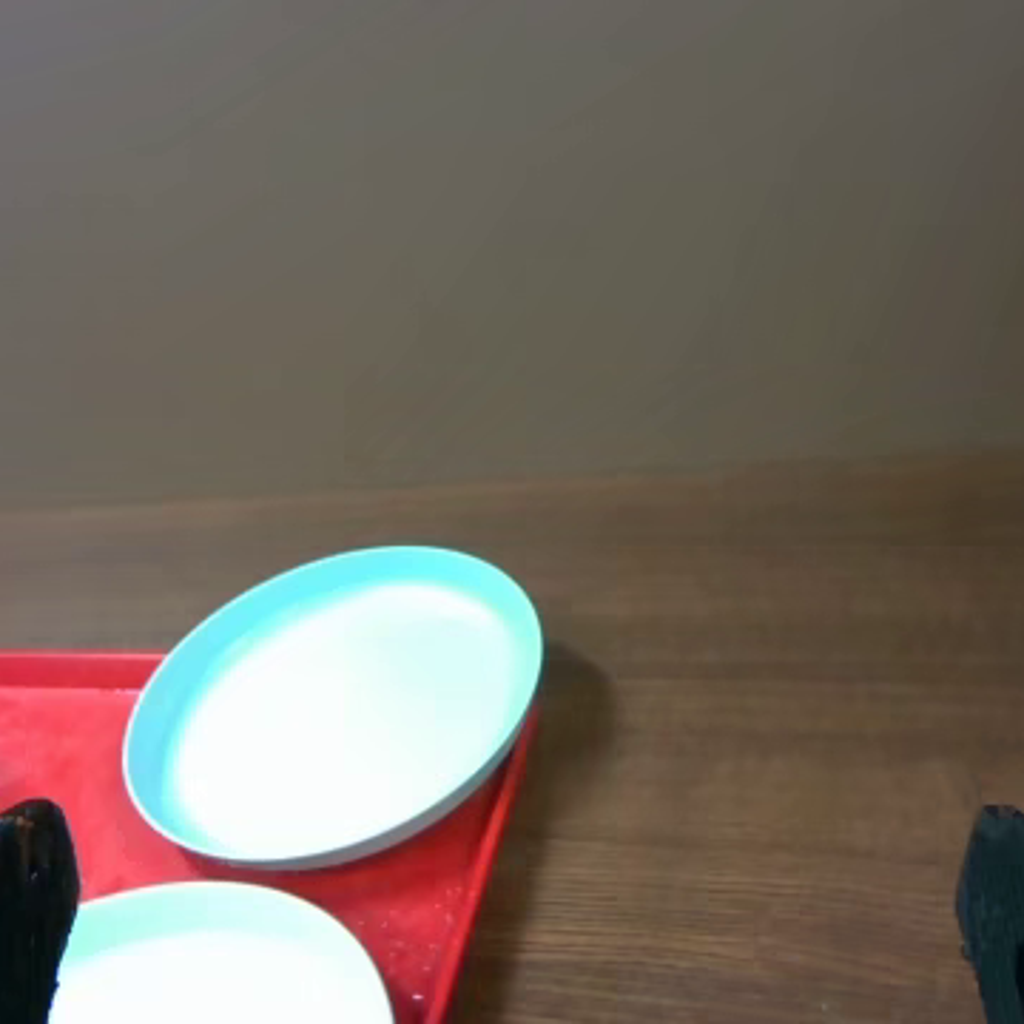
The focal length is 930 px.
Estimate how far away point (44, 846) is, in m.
0.089
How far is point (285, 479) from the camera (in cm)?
68.6
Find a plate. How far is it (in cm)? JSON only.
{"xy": [334, 706], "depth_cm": 41.4}
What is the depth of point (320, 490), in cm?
67.7
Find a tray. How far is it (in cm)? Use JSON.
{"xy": [24, 709], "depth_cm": 46.4}
